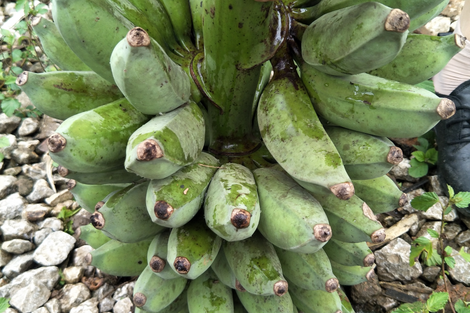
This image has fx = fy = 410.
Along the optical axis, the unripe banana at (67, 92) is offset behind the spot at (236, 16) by 0.049 m.
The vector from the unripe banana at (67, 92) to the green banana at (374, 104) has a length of 0.268 m.
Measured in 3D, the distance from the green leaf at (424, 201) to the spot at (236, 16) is 0.385 m.
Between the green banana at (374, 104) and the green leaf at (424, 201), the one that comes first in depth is the green banana.
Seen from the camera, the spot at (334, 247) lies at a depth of 0.421 m.
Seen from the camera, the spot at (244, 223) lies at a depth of 0.312 m.
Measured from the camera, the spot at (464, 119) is 0.776 m away.
